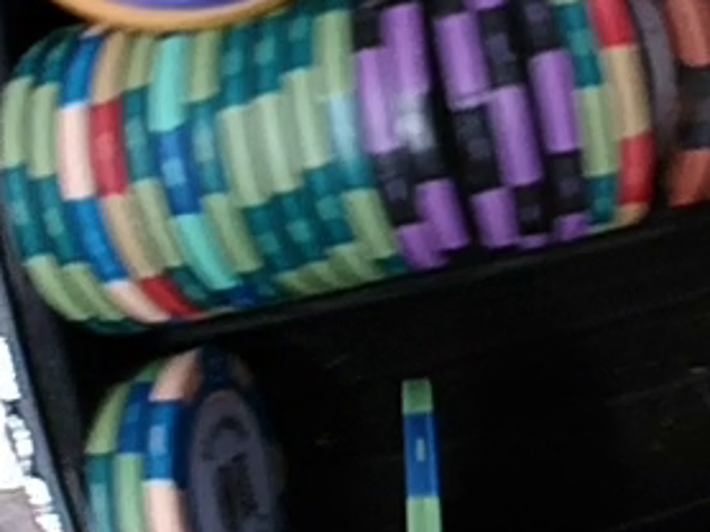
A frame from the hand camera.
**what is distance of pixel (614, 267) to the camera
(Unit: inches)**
5.2

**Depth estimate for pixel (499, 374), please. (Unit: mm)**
133

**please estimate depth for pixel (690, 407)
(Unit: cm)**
13.4

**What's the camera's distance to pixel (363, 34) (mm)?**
91

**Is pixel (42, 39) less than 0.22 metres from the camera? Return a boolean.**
true

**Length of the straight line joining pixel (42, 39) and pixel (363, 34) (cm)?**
3.9

